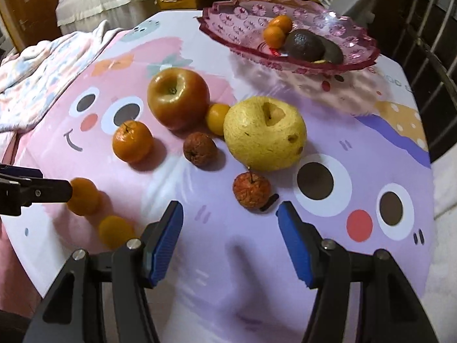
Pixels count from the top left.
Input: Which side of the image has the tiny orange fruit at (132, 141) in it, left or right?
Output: left
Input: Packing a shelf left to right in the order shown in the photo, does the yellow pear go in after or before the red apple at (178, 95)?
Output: after
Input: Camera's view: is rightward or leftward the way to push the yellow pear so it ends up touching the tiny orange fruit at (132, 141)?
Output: leftward
